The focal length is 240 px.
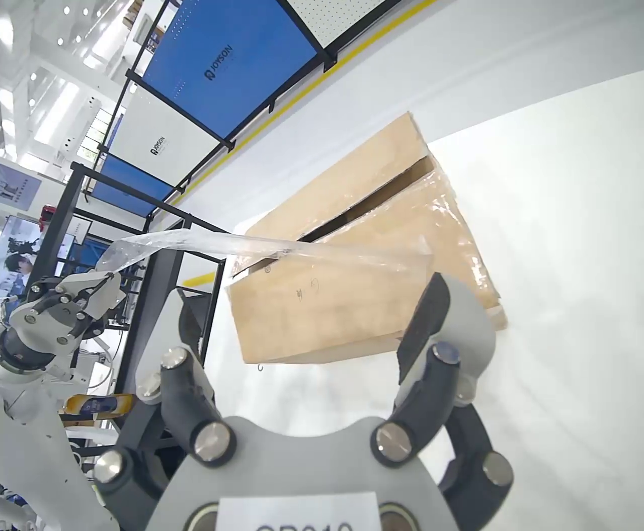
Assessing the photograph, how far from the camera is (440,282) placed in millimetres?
94

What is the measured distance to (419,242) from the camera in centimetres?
21.4

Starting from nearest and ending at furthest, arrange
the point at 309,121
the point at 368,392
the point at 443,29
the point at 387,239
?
the point at 387,239, the point at 368,392, the point at 443,29, the point at 309,121

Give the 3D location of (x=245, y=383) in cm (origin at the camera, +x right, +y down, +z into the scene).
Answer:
(-16.9, 28.6, 58.4)

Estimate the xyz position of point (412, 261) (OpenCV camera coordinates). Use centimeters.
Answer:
(8.8, -0.4, 21.6)

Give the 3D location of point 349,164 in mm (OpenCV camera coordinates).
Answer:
(47, -138, 326)

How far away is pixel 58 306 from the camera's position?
0.235m

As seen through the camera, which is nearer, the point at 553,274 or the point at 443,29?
the point at 553,274

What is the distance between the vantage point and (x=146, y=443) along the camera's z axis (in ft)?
0.231

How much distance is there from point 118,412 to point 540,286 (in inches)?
40.46

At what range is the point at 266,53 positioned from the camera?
6.442 ft

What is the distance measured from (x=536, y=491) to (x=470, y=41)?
183.2 cm

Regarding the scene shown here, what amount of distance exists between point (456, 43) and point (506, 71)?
0.436 meters

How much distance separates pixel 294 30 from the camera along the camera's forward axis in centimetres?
179.8

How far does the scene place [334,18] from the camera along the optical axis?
169.2 centimetres

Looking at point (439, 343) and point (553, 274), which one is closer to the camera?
point (439, 343)

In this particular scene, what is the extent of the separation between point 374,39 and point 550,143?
2.171 m

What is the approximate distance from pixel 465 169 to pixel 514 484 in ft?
1.368

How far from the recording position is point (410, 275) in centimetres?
21.7

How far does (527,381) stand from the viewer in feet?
0.861

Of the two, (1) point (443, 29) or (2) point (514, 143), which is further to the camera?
(1) point (443, 29)

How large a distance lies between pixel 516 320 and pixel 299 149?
1969mm

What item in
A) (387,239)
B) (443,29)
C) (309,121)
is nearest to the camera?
(387,239)
